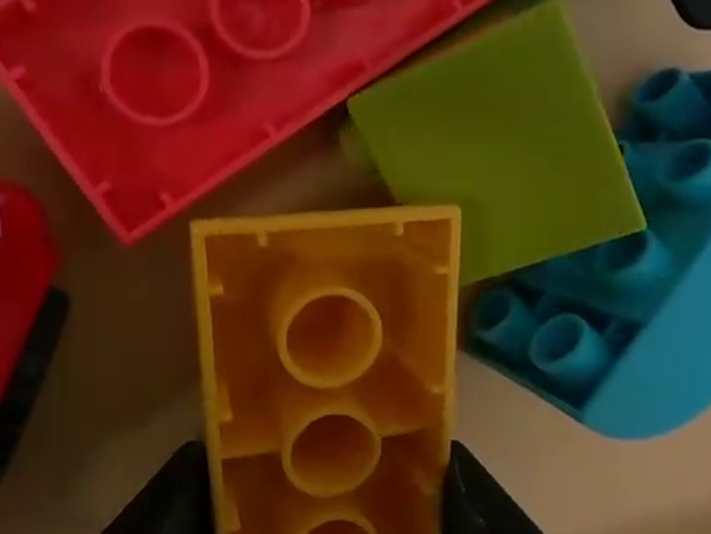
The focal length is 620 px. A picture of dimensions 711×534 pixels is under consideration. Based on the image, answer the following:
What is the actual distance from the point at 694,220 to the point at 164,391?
0.269 feet

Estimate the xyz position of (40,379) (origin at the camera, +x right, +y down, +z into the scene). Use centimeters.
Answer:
(-3.7, 1.3, 7.0)

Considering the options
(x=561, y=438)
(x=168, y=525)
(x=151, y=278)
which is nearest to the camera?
(x=168, y=525)

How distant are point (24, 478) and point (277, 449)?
41 mm

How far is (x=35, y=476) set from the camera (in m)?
0.089

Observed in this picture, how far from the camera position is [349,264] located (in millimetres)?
82

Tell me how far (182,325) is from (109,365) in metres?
0.012

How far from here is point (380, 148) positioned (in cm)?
8.3

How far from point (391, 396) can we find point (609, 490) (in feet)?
0.241

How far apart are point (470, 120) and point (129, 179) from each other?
0.146ft

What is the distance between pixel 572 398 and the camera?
8.7 cm

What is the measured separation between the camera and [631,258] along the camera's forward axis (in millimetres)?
89

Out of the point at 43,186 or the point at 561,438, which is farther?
the point at 561,438

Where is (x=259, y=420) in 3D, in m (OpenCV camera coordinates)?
(-0.013, 0.020, 0.081)

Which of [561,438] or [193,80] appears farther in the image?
[561,438]

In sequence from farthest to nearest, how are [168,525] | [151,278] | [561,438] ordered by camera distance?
1. [561,438]
2. [151,278]
3. [168,525]

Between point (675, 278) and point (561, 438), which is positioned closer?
point (675, 278)

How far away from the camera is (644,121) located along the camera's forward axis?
112mm

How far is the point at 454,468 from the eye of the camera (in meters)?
0.083

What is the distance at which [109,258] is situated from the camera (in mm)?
88

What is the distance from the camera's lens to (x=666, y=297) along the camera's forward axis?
3.34 inches

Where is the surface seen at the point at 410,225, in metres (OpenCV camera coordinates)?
(0.007, -0.005, 0.079)

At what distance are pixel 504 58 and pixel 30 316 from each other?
6.3 cm
